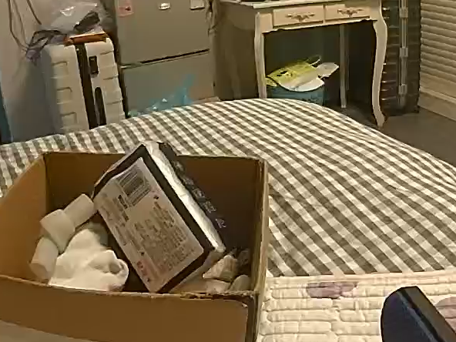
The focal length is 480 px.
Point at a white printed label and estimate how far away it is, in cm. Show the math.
Location: (154, 236)
Endpoints: (112, 177), (178, 272)
Size in pixels = √((178 − 112)² + (272 − 177)²) = 116 px
Actual size ≈ 9.8 cm
Depth = focal length × actual size / size in pixels = 480 × 9.8 / 116 = 40.6 cm
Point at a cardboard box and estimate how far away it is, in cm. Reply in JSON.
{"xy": [145, 341], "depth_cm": 29.3}
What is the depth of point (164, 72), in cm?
201.0
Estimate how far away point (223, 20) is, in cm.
223.3
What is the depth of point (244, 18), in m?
2.08
